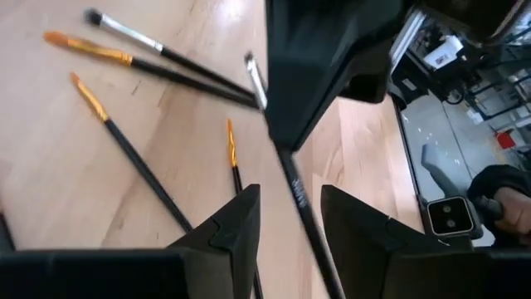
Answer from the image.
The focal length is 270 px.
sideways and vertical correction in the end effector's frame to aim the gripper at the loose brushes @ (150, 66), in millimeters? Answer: left by 92 mm and up by 47 mm
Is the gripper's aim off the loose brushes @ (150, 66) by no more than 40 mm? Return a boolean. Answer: false
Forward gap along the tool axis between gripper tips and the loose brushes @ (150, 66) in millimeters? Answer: approx. 97 mm
